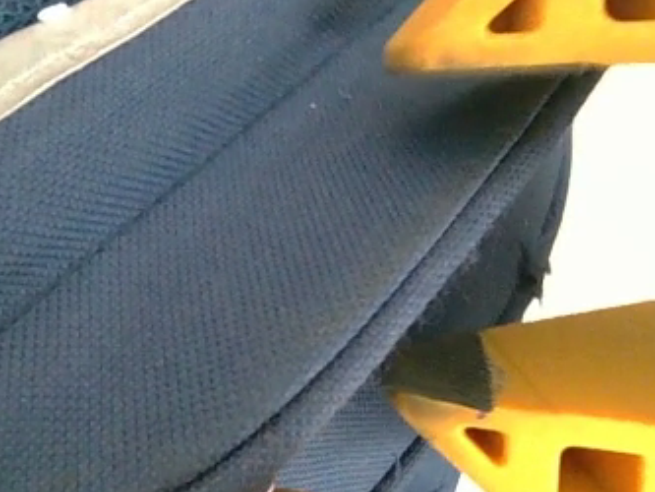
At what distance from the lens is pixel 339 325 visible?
0.263ft

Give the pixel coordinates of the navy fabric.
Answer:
[4,272]

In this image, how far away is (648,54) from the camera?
0.277 ft

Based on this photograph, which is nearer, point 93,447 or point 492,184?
point 93,447

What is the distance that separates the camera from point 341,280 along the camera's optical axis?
0.086 meters

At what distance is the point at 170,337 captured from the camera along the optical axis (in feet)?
0.260

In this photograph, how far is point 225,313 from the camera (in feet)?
0.270

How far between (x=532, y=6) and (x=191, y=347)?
0.053m

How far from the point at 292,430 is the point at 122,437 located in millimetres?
16

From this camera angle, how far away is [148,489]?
0.066 meters

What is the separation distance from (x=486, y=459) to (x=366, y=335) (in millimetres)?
29

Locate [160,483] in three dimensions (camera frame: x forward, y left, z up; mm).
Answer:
(66, 15, -21)

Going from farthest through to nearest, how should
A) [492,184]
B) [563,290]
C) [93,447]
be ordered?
[563,290] → [492,184] → [93,447]

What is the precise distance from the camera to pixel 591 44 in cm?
8.6

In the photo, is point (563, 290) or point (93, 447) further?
point (563, 290)

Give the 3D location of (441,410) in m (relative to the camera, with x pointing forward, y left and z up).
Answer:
(0.099, -0.014, -0.021)

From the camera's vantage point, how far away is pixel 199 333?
80 millimetres
